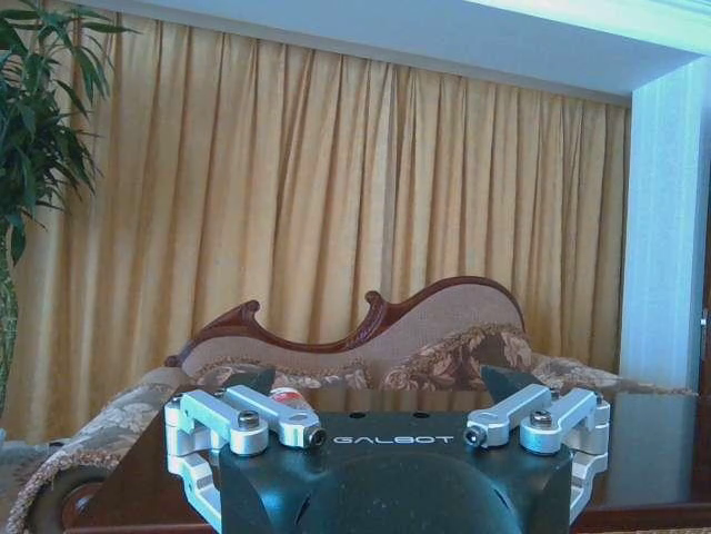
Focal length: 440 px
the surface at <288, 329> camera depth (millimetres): 2533
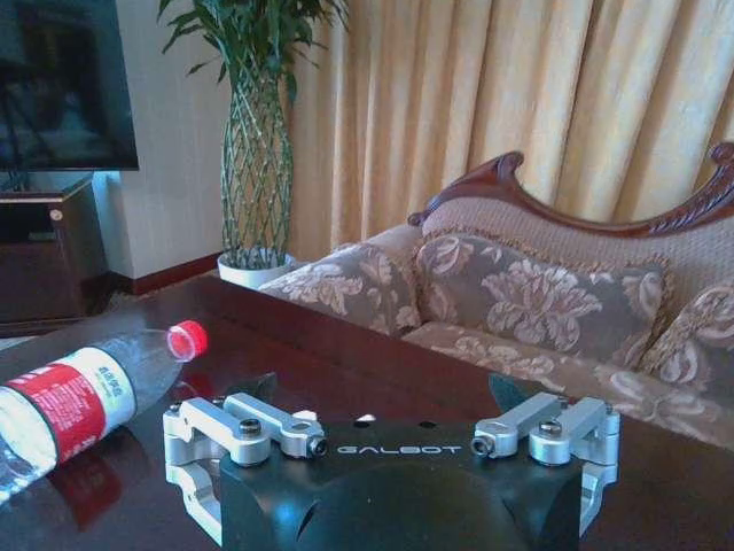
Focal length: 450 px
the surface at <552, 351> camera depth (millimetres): 1222
